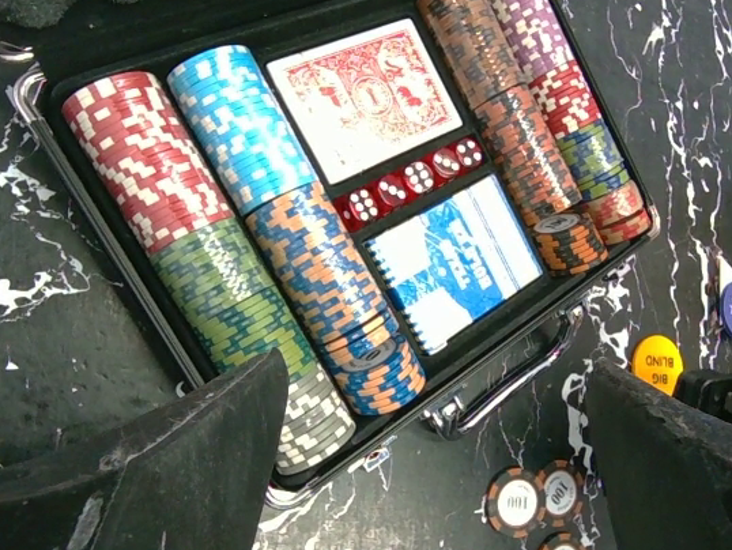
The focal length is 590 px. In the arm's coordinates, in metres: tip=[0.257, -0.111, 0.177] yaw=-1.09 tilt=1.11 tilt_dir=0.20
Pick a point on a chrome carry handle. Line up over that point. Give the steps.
Chrome carry handle: pixel (457, 425)
Spot straight below the gripper: (298, 379)
Gap right in the image ≈ 0.103 m
Gap up in the image ≈ -0.023 m
Image right, in the arm's axes = (cos(yaw), sin(yaw)) = (cos(-1.09), sin(-1.09)) = (0.462, -0.887)
Image up, in the arm's axes = (-sin(yaw), cos(yaw)) = (0.887, 0.462)
Move = gap right * image right + gap up * image up = 0.103 * (0.462, -0.887) + (-0.023) * (0.887, 0.462) = (0.027, -0.102) m
Goal = tip + move = (0.257, -0.111) + (0.027, -0.102) = (0.284, -0.213) m
Distance to move = sqrt(0.027^2 + (-0.102)^2) = 0.106 m
Lined up before moving (within 0.02 m)? 0.106 >= 0.02, so no
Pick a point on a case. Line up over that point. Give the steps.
Case: pixel (276, 10)
Spot straight below the gripper: (298, 379)
Gap right in the image ≈ -0.017 m
Gap up in the image ≈ 0.171 m
Image right, in the arm's axes = (cos(yaw), sin(yaw)) = (cos(-1.09), sin(-1.09)) = (0.462, -0.887)
Image up, in the arm's axes = (-sin(yaw), cos(yaw)) = (0.887, 0.462)
Move = gap right * image right + gap up * image up = -0.017 * (0.462, -0.887) + 0.171 * (0.887, 0.462) = (0.144, 0.094) m
Goal = tip + move = (0.257, -0.111) + (0.144, 0.094) = (0.401, -0.017) m
Distance to move = sqrt(0.144^2 + 0.094^2) = 0.172 m
Lined up before moving (within 0.02 m)? 0.172 >= 0.02, so no
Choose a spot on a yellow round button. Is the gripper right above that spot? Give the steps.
Yellow round button: pixel (657, 364)
Spot straight below the gripper: (298, 379)
Gap right in the image ≈ 0.270 m
Gap up in the image ≈ 0.017 m
Image right, in the arm's axes = (cos(yaw), sin(yaw)) = (cos(-1.09), sin(-1.09)) = (0.462, -0.887)
Image up, in the arm's axes = (-sin(yaw), cos(yaw)) = (0.887, 0.462)
Move = gap right * image right + gap up * image up = 0.270 * (0.462, -0.887) + 0.017 * (0.887, 0.462) = (0.140, -0.232) m
Goal = tip + move = (0.257, -0.111) + (0.140, -0.232) = (0.397, -0.343) m
Distance to move = sqrt(0.140^2 + (-0.232)^2) = 0.271 m
Lined up (within 0.02 m)? 0.271 >= 0.02, so no
